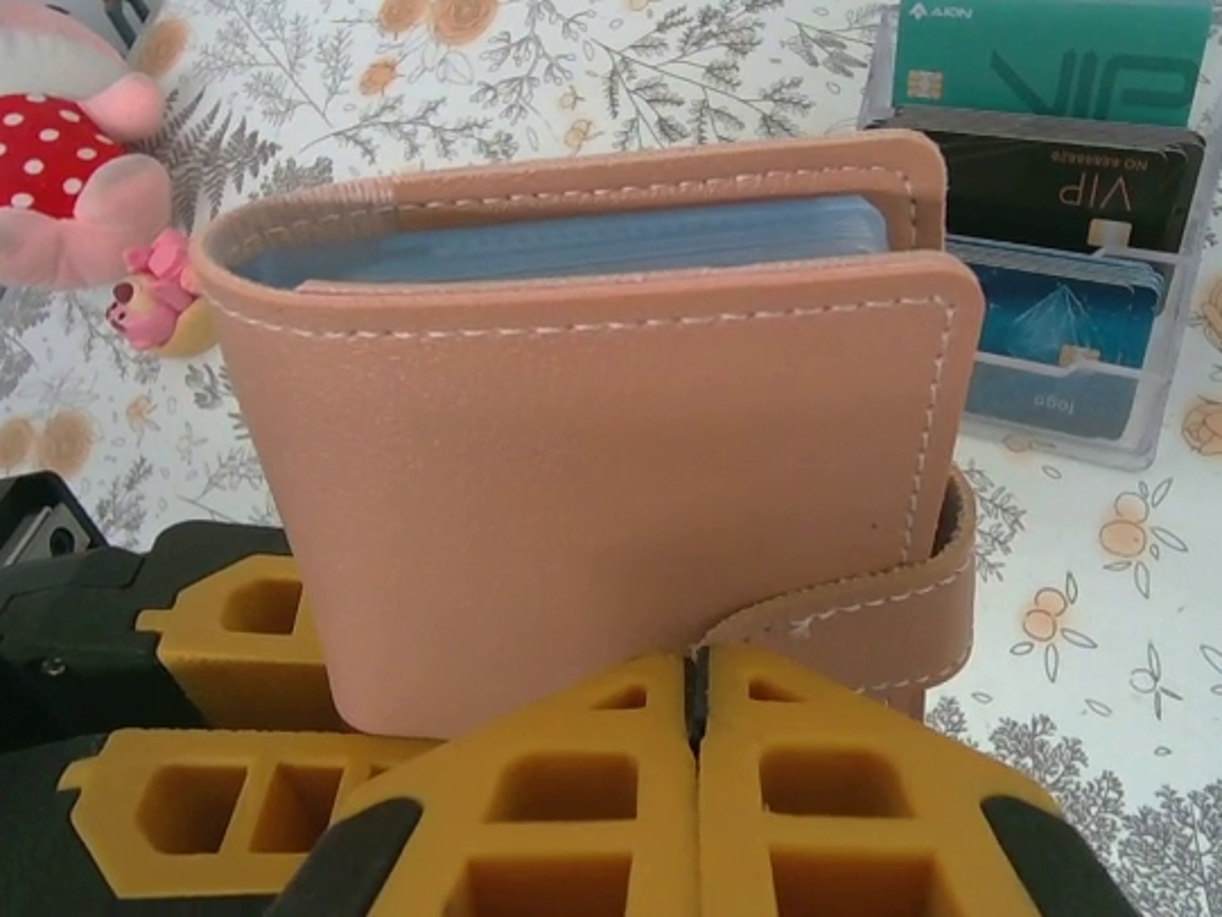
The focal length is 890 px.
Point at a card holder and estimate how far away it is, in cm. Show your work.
Position in the image: (543, 482)
Edge pixels: (267, 476), (958, 418)
Size in pixels = √((958 − 267)² + (476 − 418)²) = 693 px
True size ≈ 7.0 cm
Depth = focal length × true size / size in pixels = 890 × 7.0 / 693 = 9.0 cm
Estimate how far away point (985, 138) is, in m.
0.260
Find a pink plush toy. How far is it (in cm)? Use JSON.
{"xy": [66, 199], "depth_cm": 42.9}
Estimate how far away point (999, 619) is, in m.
0.280
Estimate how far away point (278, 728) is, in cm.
12.1
